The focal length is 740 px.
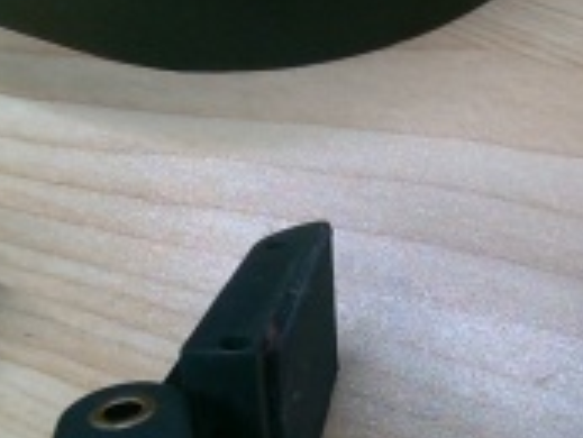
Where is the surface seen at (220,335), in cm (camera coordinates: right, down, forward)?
(-0.6, 1.1, 7.0)

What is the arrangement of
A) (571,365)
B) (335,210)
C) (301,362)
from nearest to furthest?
(301,362), (571,365), (335,210)

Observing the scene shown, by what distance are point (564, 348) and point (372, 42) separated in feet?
0.22

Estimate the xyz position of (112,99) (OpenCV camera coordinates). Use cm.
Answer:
(-3.2, -2.2, 14.5)

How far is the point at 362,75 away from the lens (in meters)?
0.14

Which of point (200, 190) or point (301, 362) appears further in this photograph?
point (200, 190)

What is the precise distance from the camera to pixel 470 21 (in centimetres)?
14.2

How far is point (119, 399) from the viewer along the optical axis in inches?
2.66

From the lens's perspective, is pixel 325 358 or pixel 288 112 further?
pixel 288 112

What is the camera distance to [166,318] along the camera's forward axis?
11.8 cm

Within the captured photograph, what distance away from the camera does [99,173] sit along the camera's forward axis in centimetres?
13.6

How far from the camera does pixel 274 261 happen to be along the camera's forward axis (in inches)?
3.39

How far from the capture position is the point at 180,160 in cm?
13.5

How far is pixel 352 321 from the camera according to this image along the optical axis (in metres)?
0.11

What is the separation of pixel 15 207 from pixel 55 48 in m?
0.04

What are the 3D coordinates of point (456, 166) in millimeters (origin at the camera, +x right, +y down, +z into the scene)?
(28, -9, 124)

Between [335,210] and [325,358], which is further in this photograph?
[335,210]

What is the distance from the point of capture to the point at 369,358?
0.11 meters

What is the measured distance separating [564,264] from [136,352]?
6.7 centimetres

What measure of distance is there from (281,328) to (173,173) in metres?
0.07

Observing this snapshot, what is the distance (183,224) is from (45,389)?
0.03m

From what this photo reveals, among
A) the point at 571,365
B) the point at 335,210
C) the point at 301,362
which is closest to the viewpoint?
the point at 301,362

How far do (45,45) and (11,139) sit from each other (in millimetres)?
23
